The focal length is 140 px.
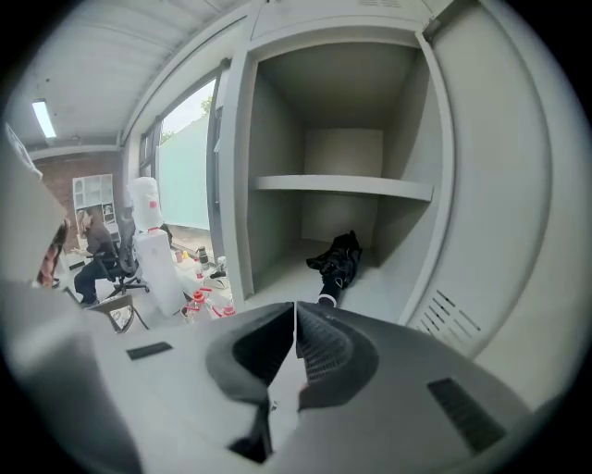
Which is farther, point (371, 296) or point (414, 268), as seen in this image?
point (371, 296)

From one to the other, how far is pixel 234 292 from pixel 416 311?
0.911 feet

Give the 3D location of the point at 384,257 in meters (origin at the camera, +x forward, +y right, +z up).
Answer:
(0.325, 0.232, -0.060)

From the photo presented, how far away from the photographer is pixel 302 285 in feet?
0.935

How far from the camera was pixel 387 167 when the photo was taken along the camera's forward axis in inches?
14.00

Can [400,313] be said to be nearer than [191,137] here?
Yes

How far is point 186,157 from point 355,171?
1799 millimetres

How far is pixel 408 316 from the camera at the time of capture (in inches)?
5.17

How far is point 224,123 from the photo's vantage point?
0.510 feet

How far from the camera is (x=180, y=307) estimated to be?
3.633 feet

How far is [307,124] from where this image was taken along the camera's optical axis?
16.93 inches

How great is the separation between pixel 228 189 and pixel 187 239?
2.032m

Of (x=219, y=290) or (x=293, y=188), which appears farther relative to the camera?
(x=219, y=290)

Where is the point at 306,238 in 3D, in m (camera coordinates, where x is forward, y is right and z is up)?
(0.587, 0.049, -0.016)

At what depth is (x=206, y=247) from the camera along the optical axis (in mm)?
1485

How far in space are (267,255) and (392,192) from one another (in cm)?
27.6

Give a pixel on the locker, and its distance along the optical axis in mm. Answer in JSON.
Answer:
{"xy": [277, 139], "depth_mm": 278}

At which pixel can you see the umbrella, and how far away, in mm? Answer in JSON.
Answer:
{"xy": [340, 265], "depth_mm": 285}

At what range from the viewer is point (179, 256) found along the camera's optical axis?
144.5 cm
